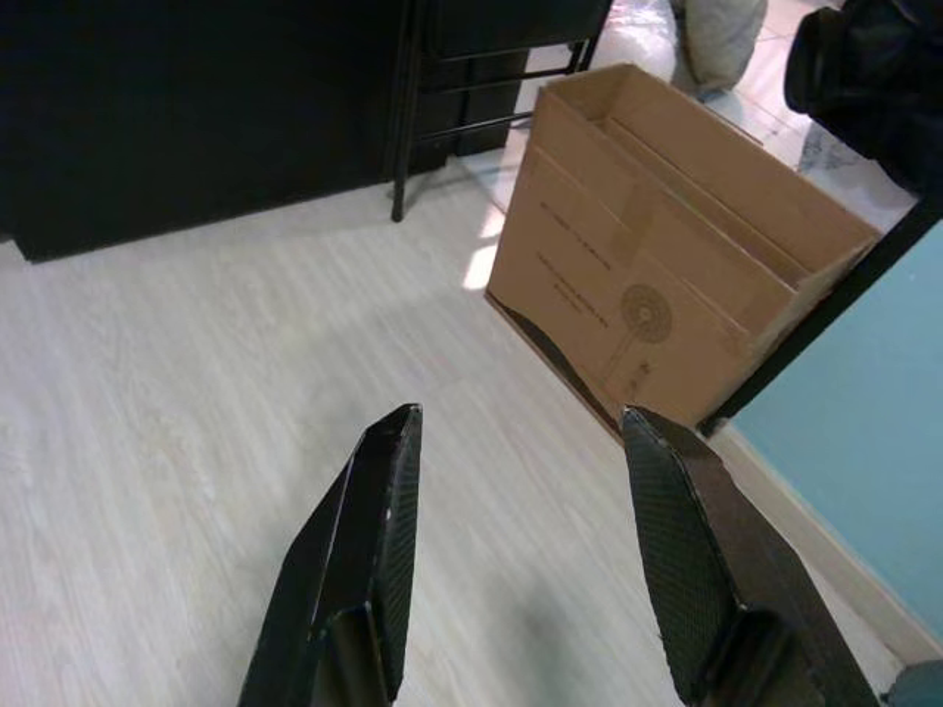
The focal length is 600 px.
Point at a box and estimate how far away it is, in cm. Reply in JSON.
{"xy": [671, 280], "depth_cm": 73.5}
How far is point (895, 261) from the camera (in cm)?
66.0
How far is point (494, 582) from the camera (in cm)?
78.8
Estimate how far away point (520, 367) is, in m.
1.004
